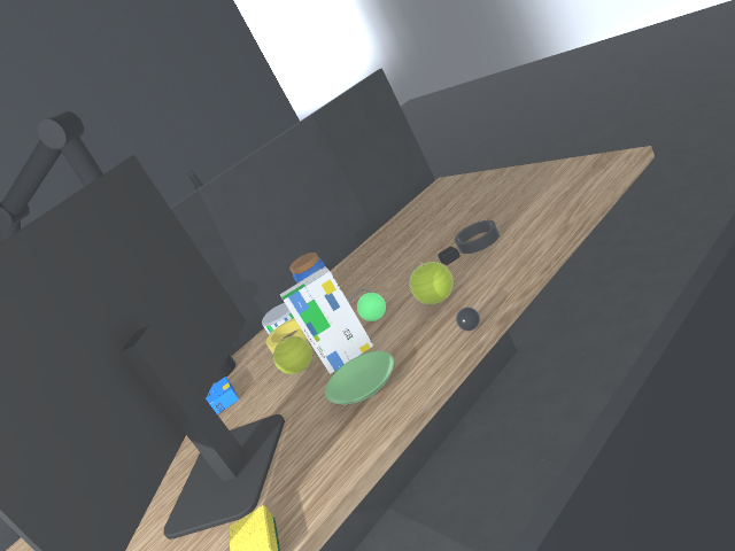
Work out whether the point at (503, 480) or the ball near (371, 307) is the more distant one.
The point at (503, 480)
How much farther than the point at (236, 497) is the box near (326, 319) from the camera in centimeters? Roughly is fine.
About 17 cm
Say the depth of the point at (25, 475). (Unit: centimeters) Roughly is fine.
About 68 cm
What's the camera's distance to the point at (369, 389) in centimeters? Roughly is fine.
About 101 cm
Checking: how far is the point at (464, 293) from my camera right now in centimeters? Roughly is fine.
About 114 cm
I'd like to know the distance between the box near (326, 319) and the ball near (371, 307). (Unit: centimeters) Roughly is fine.
About 12 cm
From the camera, how far is the point at (6, 491) in centimeters? Roughly is fine.
About 65 cm
